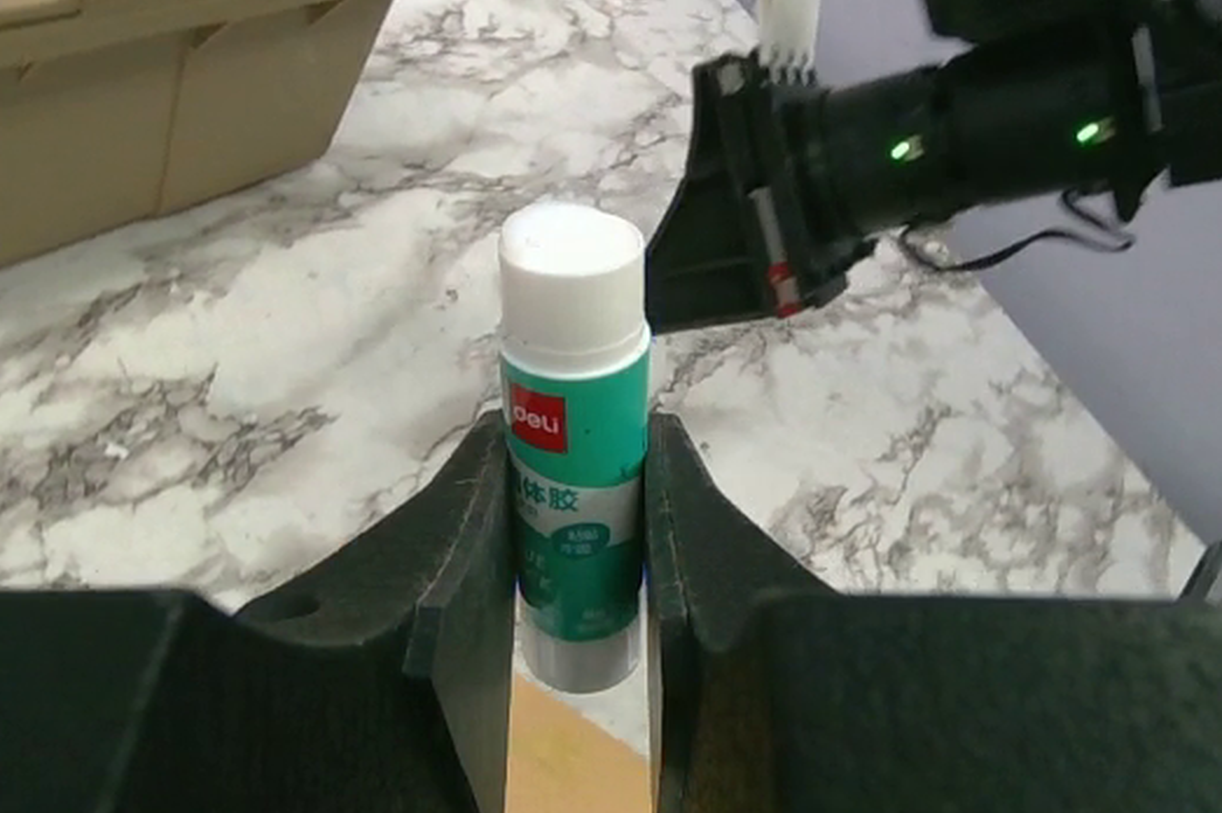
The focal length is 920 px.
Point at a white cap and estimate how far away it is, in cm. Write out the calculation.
Location: (568, 255)
Opposite edges: (569, 205), (577, 375)
Span in the image = sqrt((577 - 569)^2 + (375 - 205)^2) = 170 px
Real span ≈ 2.0 cm
Distance from the camera = focal length * real span / span in the image = 920 * 2.0 / 170 = 10.8 cm
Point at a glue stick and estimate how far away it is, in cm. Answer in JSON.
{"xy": [575, 332], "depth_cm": 10.7}
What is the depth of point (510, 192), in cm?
57.3
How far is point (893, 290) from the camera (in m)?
0.71
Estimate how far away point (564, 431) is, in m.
0.12
